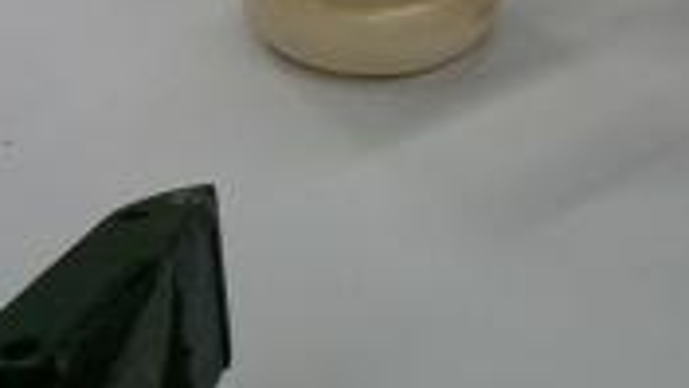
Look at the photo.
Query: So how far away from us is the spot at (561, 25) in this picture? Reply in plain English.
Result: In this image, the depth of the spot at (561, 25) is roughly 35.2 cm.
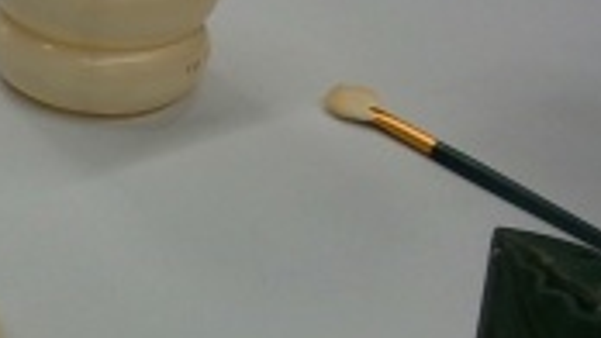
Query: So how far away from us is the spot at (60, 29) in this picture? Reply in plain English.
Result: In this image, the depth of the spot at (60, 29) is roughly 29.1 cm.
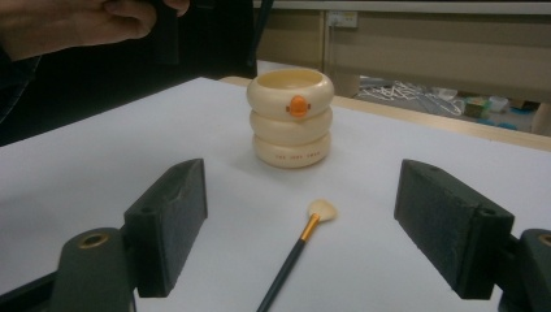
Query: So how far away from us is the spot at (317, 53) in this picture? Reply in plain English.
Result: In this image, the depth of the spot at (317, 53) is roughly 177.4 cm.
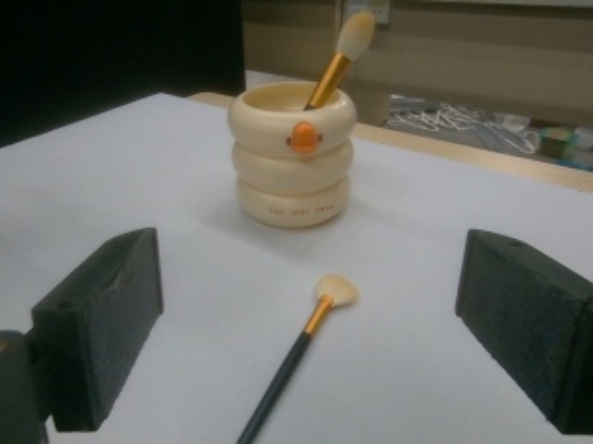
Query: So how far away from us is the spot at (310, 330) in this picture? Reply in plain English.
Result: In this image, the depth of the spot at (310, 330) is roughly 24.2 cm.
